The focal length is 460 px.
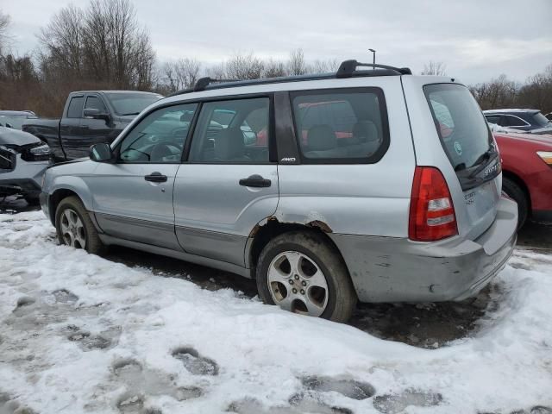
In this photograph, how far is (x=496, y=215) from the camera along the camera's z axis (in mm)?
3336

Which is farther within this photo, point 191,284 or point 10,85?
point 10,85

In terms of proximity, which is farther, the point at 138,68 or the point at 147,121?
the point at 138,68

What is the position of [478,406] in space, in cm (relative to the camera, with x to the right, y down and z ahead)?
(99, 98, 227)

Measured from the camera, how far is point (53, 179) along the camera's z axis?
491 cm

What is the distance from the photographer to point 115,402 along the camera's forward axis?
2387 millimetres

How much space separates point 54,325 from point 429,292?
252 cm

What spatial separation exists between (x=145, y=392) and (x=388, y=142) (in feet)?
6.45

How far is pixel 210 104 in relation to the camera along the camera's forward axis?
3.74 m

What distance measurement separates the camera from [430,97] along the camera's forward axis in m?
2.92

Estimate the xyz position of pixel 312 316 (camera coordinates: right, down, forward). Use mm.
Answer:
(246, 739, 3113)

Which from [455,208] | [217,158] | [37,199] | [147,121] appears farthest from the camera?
[37,199]

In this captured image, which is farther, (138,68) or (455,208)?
(138,68)

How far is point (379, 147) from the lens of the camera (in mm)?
2811

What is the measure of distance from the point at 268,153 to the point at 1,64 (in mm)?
52685

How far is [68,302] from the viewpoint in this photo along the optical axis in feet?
11.9

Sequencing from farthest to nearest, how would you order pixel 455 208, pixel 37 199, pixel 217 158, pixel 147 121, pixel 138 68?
pixel 138 68, pixel 37 199, pixel 147 121, pixel 217 158, pixel 455 208

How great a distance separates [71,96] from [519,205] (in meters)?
9.10

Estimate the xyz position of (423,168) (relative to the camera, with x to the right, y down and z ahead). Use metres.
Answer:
(0.85, -0.22, 2.66)

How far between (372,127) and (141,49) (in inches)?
1591

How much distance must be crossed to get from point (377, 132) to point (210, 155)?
139 cm

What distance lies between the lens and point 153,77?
134 ft

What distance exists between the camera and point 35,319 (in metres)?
3.34
